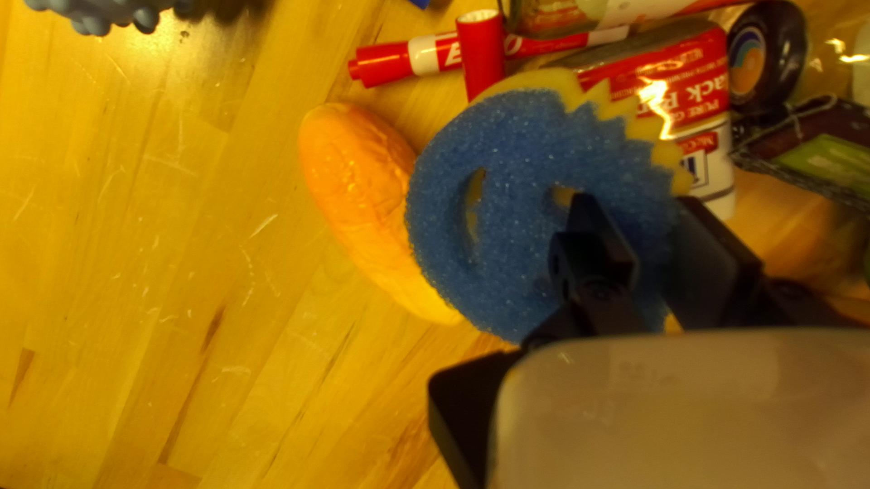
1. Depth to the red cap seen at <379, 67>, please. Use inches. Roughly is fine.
~8 inches
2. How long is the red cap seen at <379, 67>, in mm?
~27 millimetres
